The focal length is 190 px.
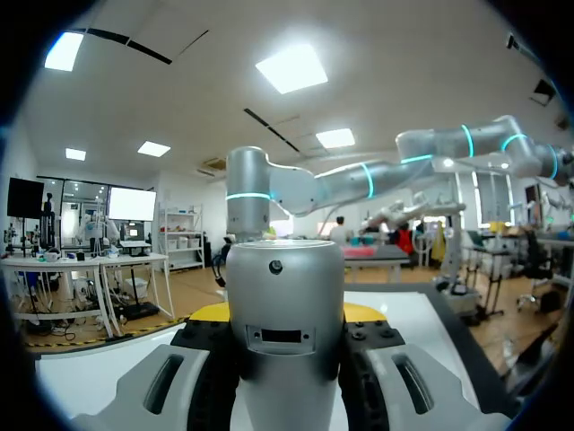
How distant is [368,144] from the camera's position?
3328 millimetres

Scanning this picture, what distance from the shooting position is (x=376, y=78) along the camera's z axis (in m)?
1.543

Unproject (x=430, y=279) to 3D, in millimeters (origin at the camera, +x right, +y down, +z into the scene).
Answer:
(2486, 1035, 2629)

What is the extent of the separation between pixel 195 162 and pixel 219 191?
176.2 centimetres

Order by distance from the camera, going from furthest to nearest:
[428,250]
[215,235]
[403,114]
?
[215,235] → [428,250] → [403,114]

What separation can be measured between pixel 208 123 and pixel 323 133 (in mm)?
1885

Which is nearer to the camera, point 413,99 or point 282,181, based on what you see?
point 282,181

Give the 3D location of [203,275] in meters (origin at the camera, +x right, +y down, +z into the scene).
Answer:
(-1.974, 1.194, 3.826)

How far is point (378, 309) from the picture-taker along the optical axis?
46.4 centimetres

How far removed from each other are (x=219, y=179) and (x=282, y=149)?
8.132ft

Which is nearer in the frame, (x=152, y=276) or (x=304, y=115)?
(x=152, y=276)

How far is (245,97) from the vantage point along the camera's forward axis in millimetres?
1966

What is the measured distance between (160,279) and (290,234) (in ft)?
11.745

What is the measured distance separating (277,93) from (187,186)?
390.5 centimetres

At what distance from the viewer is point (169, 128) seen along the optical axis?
2321mm

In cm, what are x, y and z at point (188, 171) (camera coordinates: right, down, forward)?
(-275.5, -134.4, 446.5)

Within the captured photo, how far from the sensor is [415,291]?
548 millimetres

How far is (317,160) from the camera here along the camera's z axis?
13.399ft

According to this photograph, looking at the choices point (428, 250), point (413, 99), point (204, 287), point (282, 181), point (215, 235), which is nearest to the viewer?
point (282, 181)

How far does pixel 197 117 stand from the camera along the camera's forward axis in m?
2.213

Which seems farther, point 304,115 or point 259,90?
point 304,115

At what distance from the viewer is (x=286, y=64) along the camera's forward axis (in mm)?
1375

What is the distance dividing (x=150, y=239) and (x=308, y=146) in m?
5.066
